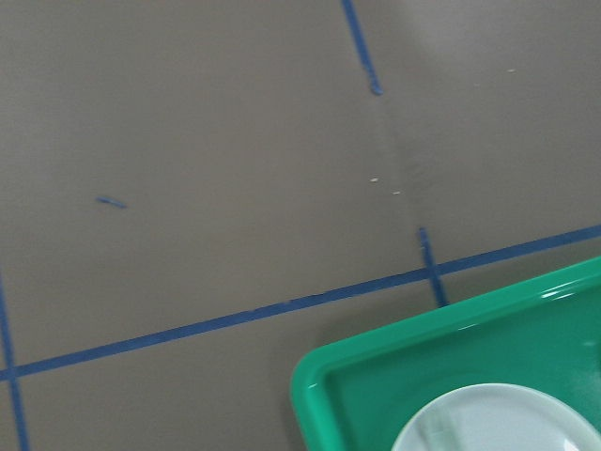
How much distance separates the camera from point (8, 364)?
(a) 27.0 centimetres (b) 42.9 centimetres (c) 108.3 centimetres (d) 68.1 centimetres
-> b
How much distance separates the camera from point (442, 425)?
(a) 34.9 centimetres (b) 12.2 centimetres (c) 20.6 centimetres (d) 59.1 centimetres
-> a
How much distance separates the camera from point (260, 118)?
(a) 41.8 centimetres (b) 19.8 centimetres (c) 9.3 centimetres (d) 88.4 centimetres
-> a
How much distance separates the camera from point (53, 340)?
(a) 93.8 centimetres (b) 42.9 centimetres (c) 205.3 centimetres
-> b
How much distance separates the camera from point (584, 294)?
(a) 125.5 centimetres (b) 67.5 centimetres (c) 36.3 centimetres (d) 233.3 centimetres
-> c
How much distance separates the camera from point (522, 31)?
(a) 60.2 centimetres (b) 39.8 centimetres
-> b
